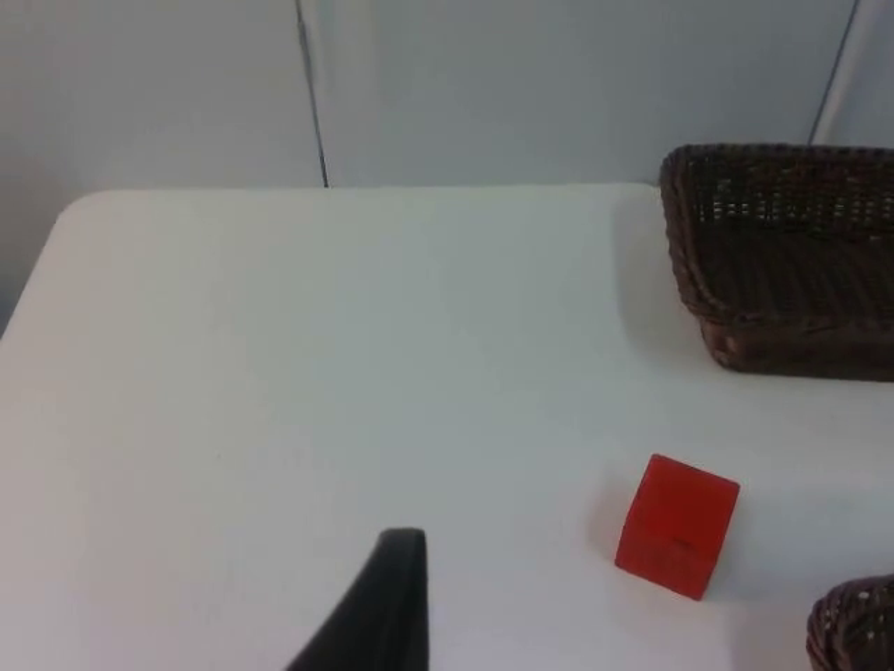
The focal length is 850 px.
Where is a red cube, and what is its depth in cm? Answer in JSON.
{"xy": [680, 510], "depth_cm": 45.0}
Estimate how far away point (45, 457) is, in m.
0.54
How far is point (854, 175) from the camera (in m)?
0.63
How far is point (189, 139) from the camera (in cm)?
69.1
